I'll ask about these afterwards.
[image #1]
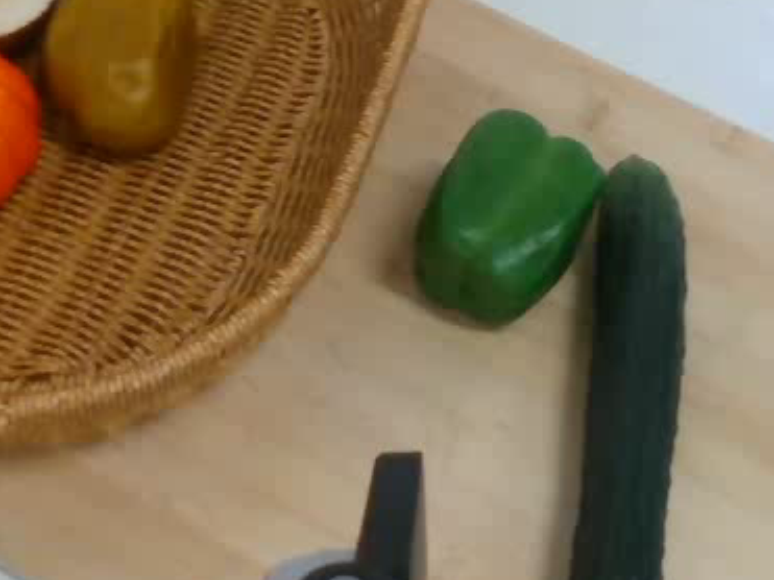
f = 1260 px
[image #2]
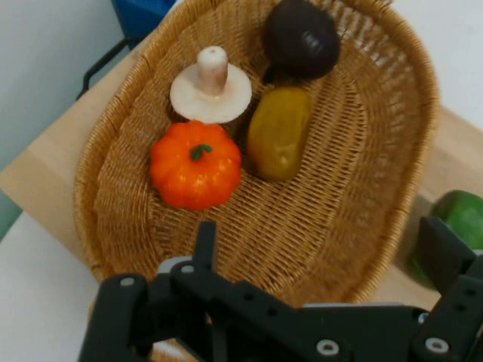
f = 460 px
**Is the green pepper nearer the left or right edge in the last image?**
right

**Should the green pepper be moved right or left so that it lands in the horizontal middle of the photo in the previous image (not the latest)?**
left

